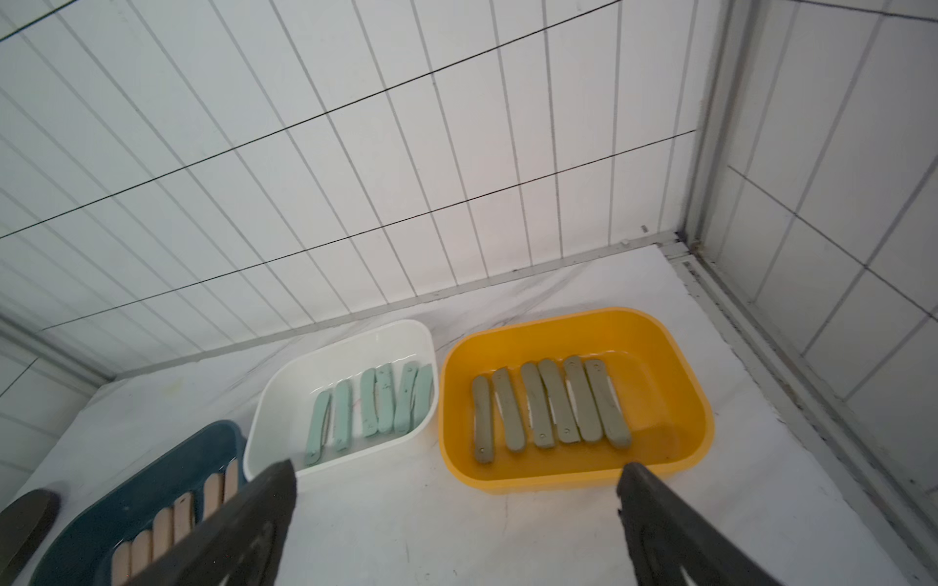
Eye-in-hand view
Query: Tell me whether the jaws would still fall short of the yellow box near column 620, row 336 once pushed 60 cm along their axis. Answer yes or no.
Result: no
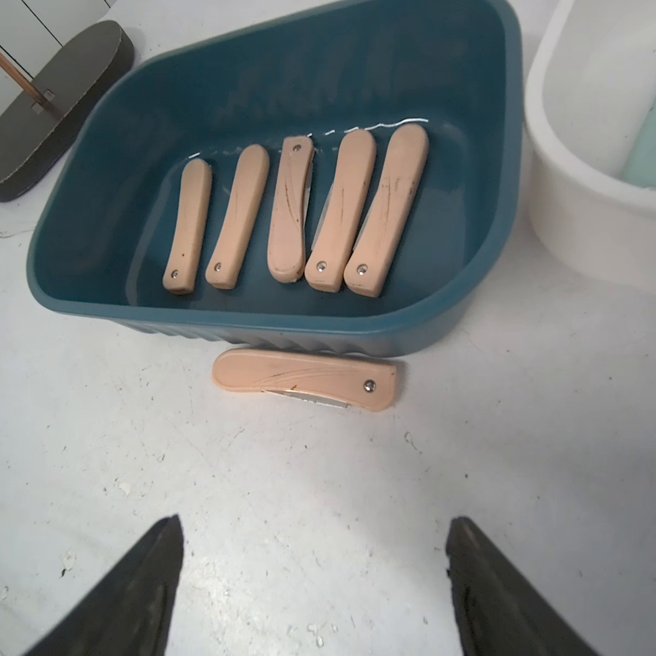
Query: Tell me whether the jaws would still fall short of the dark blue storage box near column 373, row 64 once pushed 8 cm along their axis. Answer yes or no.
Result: yes
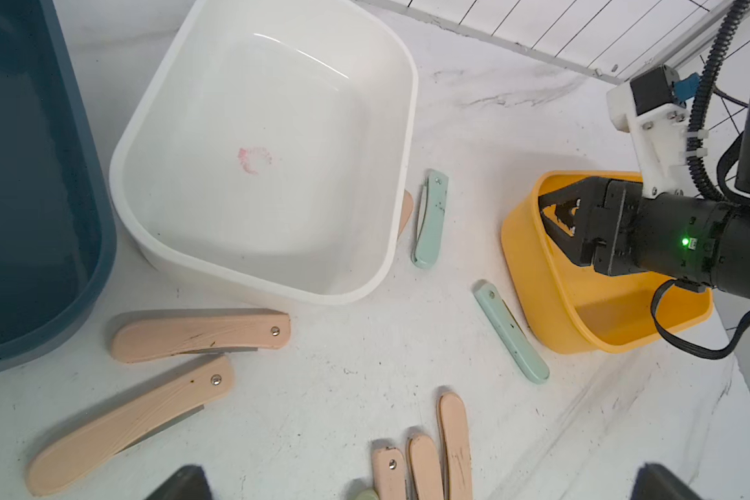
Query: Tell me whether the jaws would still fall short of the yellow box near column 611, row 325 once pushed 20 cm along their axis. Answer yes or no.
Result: yes
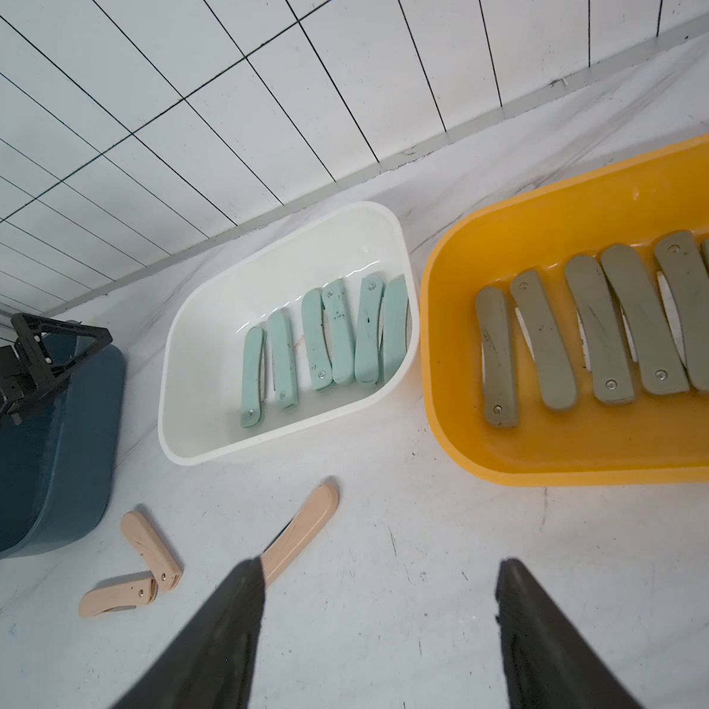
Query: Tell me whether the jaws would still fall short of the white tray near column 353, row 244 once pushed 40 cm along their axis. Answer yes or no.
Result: no
